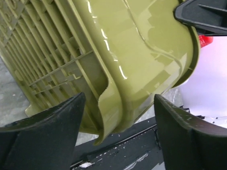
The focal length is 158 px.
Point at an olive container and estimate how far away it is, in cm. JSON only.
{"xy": [134, 40], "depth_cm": 13.2}
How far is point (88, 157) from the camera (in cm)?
34.7
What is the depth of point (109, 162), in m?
0.384
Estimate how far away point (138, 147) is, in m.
0.476
